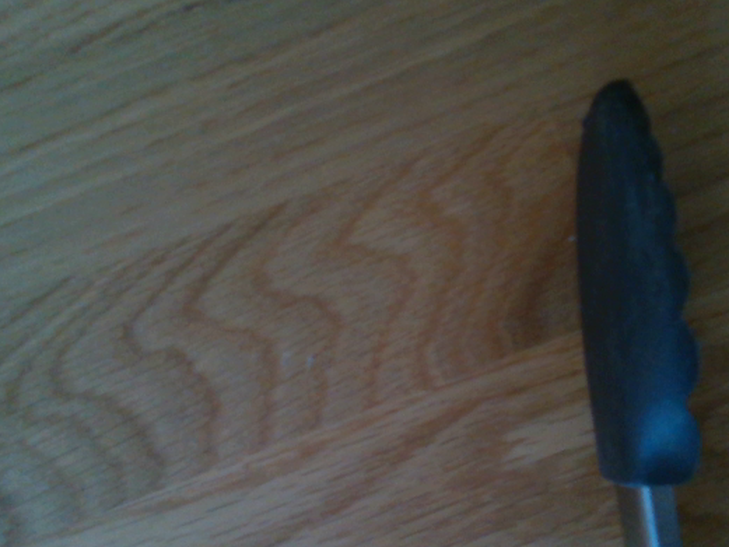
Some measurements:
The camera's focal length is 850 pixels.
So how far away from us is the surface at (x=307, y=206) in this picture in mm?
190 mm
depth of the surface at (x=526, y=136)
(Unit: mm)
192 mm
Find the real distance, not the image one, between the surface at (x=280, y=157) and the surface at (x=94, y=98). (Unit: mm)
44 mm
